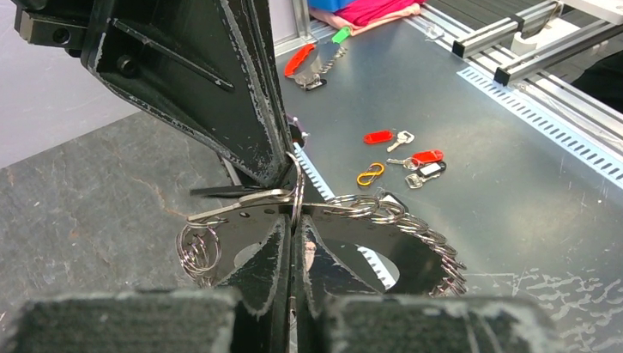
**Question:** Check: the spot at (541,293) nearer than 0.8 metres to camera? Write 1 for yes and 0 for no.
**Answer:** 1

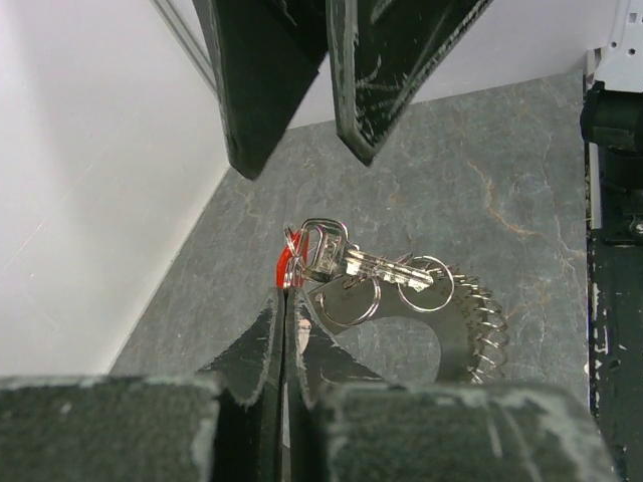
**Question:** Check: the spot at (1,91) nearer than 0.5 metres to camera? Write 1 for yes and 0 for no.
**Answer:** 0

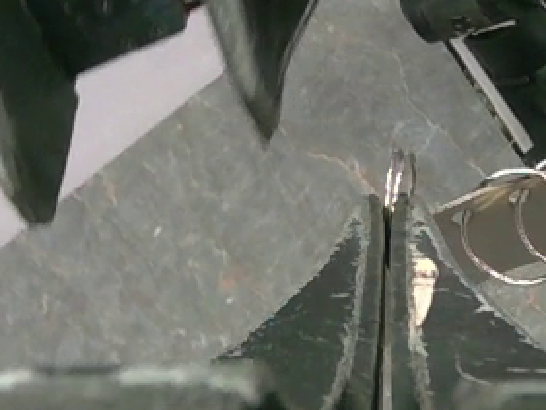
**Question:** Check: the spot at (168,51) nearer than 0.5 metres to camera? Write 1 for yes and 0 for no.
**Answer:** 0

